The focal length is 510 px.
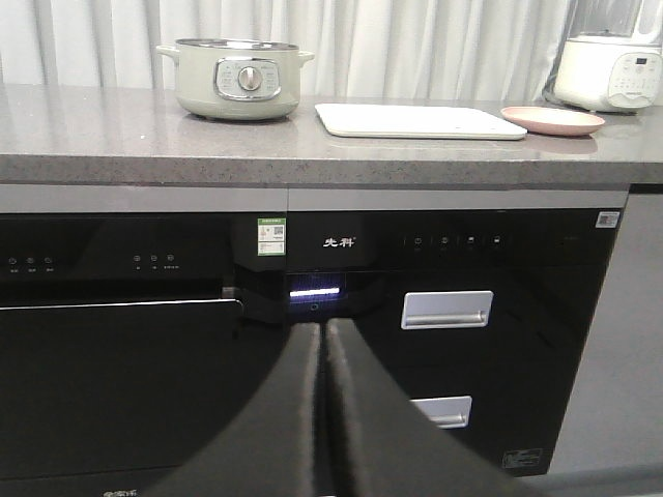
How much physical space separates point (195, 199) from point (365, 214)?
0.268m

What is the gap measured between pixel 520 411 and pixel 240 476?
112.9 centimetres

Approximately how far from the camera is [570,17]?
1361 mm

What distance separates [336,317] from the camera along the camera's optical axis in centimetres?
89.3

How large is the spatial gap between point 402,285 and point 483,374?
274 millimetres

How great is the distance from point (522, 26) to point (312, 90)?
579mm

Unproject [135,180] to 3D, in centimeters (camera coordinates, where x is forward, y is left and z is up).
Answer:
(74.0, 26.7, 6.5)

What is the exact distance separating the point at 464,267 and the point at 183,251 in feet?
1.563

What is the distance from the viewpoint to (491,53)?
4.603ft

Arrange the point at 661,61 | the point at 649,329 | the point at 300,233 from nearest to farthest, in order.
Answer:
1. the point at 300,233
2. the point at 649,329
3. the point at 661,61

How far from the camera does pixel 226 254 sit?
2.673 ft

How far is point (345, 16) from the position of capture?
1.308 meters

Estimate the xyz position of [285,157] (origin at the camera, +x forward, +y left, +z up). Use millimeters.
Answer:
(761, 52, 101)

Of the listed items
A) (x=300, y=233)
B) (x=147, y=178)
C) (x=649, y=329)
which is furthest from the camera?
(x=649, y=329)

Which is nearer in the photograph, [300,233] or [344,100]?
[300,233]

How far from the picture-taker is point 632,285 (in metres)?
0.958

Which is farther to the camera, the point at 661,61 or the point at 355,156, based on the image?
the point at 661,61

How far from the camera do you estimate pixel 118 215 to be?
2.504ft

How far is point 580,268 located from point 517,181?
23.8cm

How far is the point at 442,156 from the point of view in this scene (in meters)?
0.815

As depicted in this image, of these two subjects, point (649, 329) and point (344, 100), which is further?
point (344, 100)

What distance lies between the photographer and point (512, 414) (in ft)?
3.447

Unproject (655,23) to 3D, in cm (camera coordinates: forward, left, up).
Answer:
(124.6, -81.4, 49.3)
